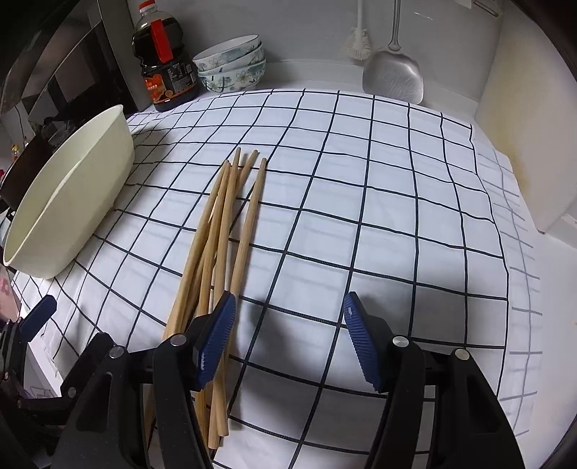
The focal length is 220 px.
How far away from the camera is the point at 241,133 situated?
0.235m

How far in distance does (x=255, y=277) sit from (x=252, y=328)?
0.034 meters

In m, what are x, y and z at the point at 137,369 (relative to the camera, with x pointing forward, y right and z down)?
(0.060, -0.059, 0.047)

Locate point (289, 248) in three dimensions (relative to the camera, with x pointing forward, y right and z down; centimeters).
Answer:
(15.5, -0.1, 0.2)

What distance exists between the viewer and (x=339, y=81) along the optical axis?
0.312m

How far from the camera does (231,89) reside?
0.908 ft

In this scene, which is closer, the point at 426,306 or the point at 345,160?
the point at 426,306

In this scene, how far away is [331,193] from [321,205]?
1.6cm

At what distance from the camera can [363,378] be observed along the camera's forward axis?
0.108 metres

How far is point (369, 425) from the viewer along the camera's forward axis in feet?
0.300

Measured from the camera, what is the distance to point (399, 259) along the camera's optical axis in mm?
143

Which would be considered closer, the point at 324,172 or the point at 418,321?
the point at 418,321

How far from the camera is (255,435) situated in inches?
3.70

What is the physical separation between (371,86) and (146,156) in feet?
1.075

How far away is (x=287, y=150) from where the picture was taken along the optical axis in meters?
0.209

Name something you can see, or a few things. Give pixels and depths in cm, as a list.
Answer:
- chopsticks [224, 231]: 15.9 cm
- spatula [393, 78]: 21.2 cm

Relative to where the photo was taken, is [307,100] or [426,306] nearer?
[426,306]

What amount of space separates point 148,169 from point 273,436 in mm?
295
